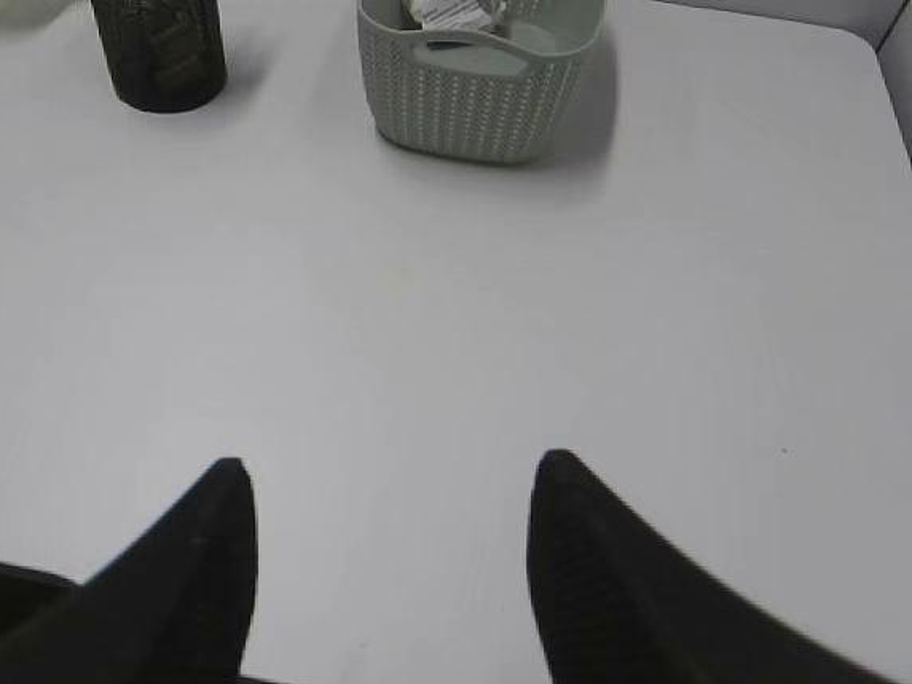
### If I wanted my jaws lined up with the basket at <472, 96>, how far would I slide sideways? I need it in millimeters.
Looks like 52 millimeters right.

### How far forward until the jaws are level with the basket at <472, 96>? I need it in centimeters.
Looks like 38.9 centimeters.

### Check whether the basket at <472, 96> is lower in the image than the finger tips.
No.

